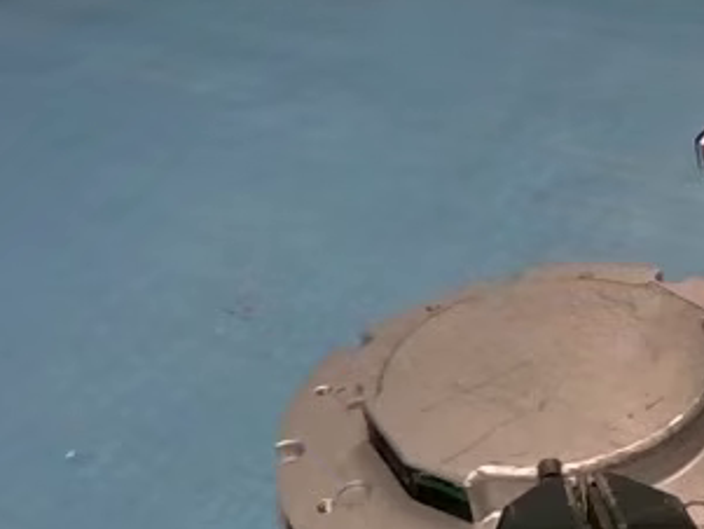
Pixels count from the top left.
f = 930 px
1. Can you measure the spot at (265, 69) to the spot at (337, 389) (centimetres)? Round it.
Approximately 26 cm
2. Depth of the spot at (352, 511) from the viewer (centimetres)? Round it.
Approximately 13 cm
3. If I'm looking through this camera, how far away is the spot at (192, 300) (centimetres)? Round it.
Approximately 25 cm
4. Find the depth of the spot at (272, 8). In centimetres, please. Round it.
Approximately 44 cm
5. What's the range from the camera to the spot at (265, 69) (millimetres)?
Approximately 383 mm
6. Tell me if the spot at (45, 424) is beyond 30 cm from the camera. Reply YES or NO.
NO
